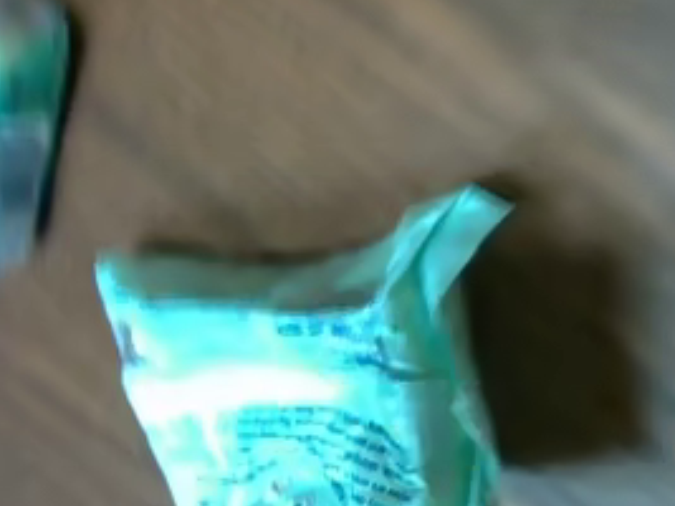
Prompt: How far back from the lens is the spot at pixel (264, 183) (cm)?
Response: 18.8

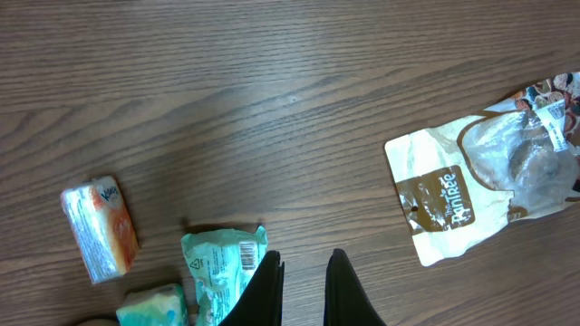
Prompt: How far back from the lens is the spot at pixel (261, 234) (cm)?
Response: 28.6

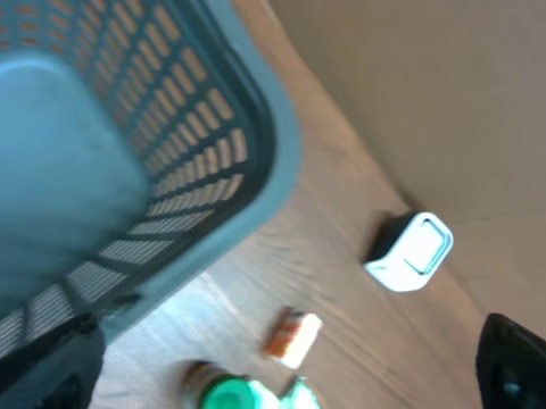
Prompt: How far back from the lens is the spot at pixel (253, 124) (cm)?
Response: 26.4

